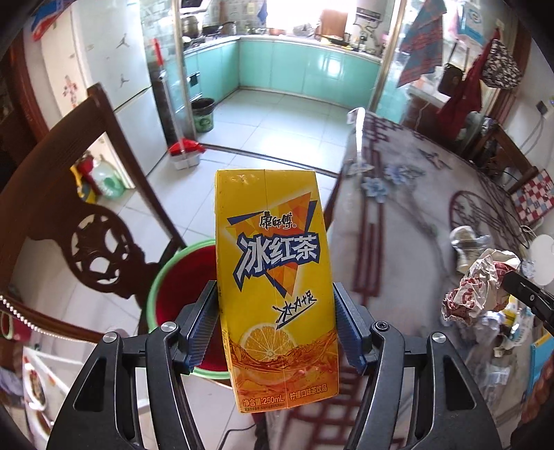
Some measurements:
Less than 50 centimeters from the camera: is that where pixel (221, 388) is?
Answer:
No
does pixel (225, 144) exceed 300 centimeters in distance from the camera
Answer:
No
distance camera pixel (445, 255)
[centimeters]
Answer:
The depth is 29.3 centimeters.
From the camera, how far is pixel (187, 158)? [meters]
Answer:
Depth: 1.363 meters.
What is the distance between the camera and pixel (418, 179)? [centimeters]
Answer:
About 40.1 centimeters.
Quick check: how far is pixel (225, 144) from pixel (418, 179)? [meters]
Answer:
They're about 1.507 meters apart.
